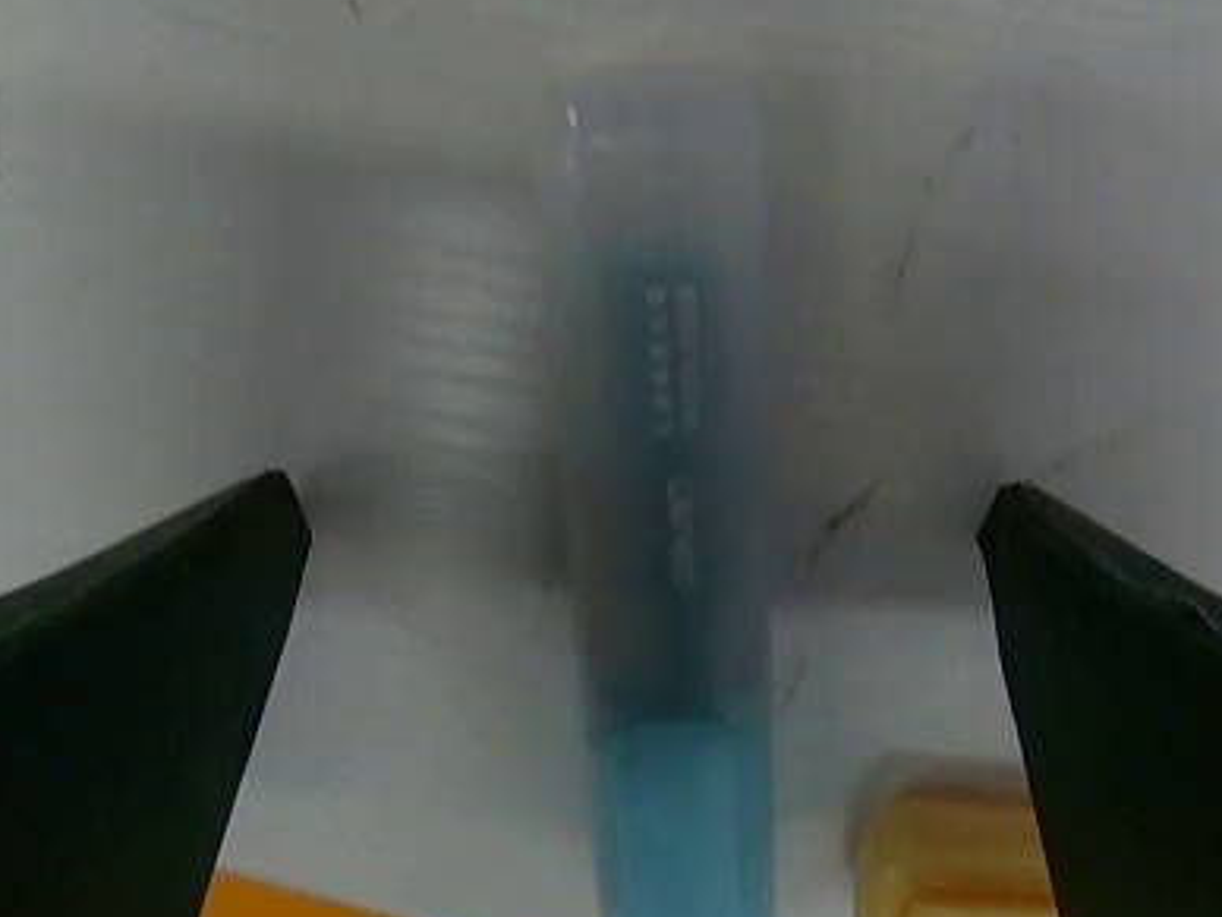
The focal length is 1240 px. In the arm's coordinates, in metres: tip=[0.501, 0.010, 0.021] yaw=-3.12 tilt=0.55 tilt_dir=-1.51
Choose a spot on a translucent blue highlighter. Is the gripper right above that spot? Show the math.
Translucent blue highlighter: at (662, 196)
Going straight down, the gripper lands at: (641, 508)
Gap right in the picture ≈ 0.003 m
Gap up in the picture ≈ 0.038 m
Picture right, in the arm's axes = (cos(yaw), sin(yaw)) = (cos(-3.12), sin(-3.12)) = (-1.000, -0.022)
Picture up, in the arm's axes = (-sin(yaw), cos(yaw)) = (0.022, -1.000)
Move = gap right × picture right + gap up × picture up = 0.003 × (-1.000, -0.022) + 0.038 × (0.022, -1.000) = (-0.002, -0.038) m
New position = tip + move = (0.501, 0.010) + (-0.002, -0.038) = (0.499, -0.028) m
Distance to move = √((-0.002)² + (-0.038)²) = 0.038 m
Lined up (within 0.02 m)? 0.038 ≥ 0.02, so no
